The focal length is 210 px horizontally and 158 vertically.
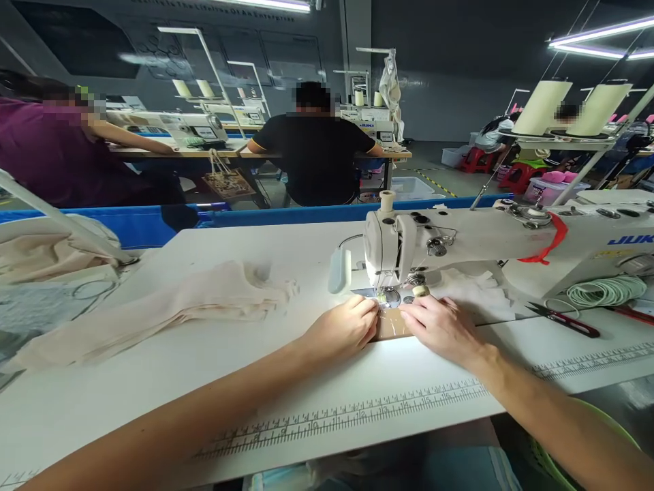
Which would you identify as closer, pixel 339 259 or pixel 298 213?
pixel 339 259

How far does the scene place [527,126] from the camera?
33.3 cm

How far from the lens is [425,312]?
0.897 feet

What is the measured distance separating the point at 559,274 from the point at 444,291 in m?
0.19

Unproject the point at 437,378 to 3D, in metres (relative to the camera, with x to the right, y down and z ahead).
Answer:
(0.138, 0.226, 0.246)

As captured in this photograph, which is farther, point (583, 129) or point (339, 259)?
point (583, 129)

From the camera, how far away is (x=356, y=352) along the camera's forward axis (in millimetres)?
283

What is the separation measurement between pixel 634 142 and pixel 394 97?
1995mm

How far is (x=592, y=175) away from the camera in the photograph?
5.908ft

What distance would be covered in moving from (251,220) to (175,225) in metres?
0.37

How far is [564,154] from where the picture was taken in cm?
192.5

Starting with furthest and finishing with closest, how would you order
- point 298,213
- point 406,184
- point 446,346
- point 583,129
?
point 406,184 > point 298,213 > point 583,129 > point 446,346

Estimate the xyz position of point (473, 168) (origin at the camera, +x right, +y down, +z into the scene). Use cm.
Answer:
(252.4, -182.7, 323.4)

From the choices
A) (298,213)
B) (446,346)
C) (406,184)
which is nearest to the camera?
(446,346)

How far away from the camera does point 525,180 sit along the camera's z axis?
6.970 ft

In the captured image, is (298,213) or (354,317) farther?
(298,213)

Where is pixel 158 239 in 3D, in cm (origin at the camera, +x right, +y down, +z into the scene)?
(-59.9, -2.9, 102.2)

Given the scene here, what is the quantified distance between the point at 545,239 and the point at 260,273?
1.561 feet

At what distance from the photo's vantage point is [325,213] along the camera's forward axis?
72.0cm

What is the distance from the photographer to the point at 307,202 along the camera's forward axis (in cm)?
131.2

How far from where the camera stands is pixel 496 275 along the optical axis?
36.4 centimetres

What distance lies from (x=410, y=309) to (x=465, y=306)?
11.7cm

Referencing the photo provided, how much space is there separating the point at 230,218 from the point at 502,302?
76.5 centimetres
